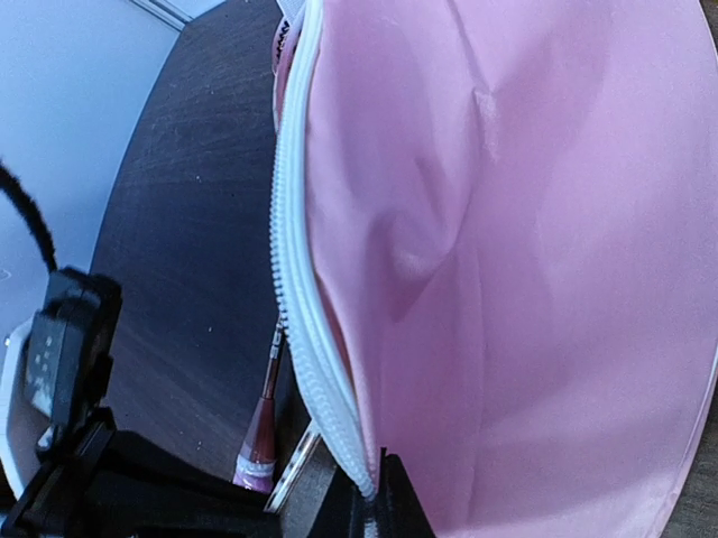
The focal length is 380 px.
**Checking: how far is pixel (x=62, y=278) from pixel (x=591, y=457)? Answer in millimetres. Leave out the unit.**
211

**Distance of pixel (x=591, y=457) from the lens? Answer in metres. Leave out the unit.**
0.124

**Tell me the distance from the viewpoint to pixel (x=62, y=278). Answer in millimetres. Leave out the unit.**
100

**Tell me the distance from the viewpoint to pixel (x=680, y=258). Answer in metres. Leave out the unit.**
0.118

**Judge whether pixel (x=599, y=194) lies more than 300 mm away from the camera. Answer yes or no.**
No

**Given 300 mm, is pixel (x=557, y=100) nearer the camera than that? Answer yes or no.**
Yes

